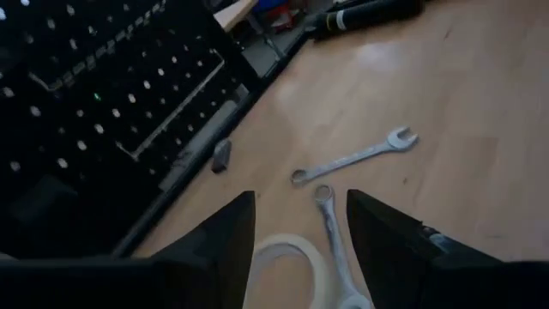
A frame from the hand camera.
Sideways and up-down adjustment to point the claw at the white tape roll at (283,256)?
(A) 4 millimeters to the left; 129 millimeters up
(B) 4 millimeters to the left; 129 millimeters down
(B) 4 millimeters to the left; 129 millimeters down
what depth is the white tape roll at (283,256) at
(A) 528 millimeters
(B) 272 millimeters
(C) 1986 millimeters
(D) 1024 millimeters
(B) 272 millimeters
